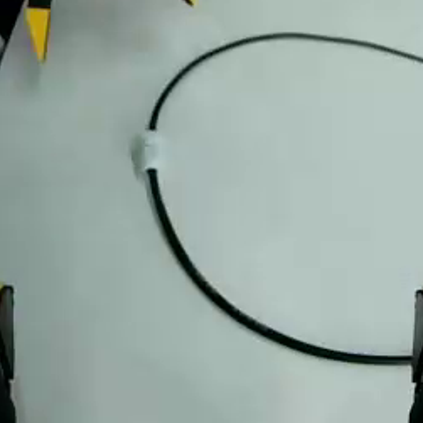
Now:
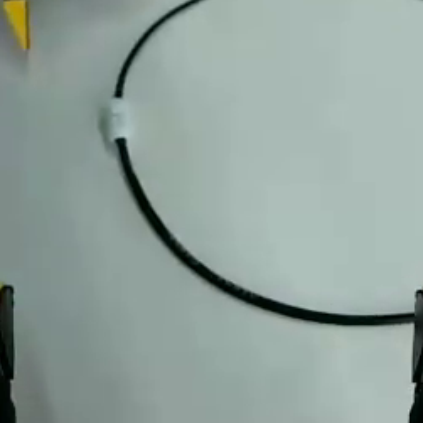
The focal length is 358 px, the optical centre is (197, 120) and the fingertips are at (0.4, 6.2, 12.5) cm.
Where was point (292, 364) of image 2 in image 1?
[294, 396]
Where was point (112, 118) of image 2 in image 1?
[145, 148]
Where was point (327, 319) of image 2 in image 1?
[331, 355]
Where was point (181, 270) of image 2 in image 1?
[199, 299]
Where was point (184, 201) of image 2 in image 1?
[207, 234]
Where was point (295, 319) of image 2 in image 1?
[302, 353]
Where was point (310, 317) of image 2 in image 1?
[316, 352]
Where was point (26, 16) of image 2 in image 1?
[46, 28]
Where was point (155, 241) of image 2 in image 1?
[177, 269]
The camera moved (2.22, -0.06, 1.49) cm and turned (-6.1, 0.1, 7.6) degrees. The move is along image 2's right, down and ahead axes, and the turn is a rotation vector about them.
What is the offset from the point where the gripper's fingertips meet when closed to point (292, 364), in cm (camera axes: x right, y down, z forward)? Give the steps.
In image 1: (294, 396)
Lens distortion: too large to triangulate
Depth by eye ≈ 14.8 cm
Right of the camera ≈ 4.9 cm
Down from the camera ≈ 12.6 cm
Offset = (right, down, depth) − fingertips = (4.9, 12.6, 14.8) − (0.4, 6.2, 12.5) = (4.5, 6.4, 2.3) cm
Between the fingers? no
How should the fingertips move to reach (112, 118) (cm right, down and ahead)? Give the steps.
In image 1: (145, 148)
Lens distortion: small
Without the rotation = (145, 148) rotated by (6.1, -0.1, -7.6) degrees = (146, 117)
Disparity in x = 146 − 112 = 34 px
Pixels from centre = 146 − 197 = -51 px
Depth = (focal length × move right − pixels from centre × move ahead) ÷ disparity = (358 × 2.22 − (-51) × 1.49) ÷ 34 = (794.76 − (-75.99)) ÷ 34 = 870.75 ÷ 34 = 25.6 cm
Right of the camera = (x − centre x) × depth ÷ focal length = (112 − 197) × 25.6 ÷ 358 = -6.1 cm
Down from the camera = (y − centre y) × depth ÷ focal length = (118 − 120) × 25.6 ÷ 358 = -0.1 cm
Offset = (right, down, depth) − fingertips = (-6.1, -0.1, 25.6) − (0.4, 6.2, 12.5) = (-6.5, -6.3, 13.1) cm
Between the fingers? no
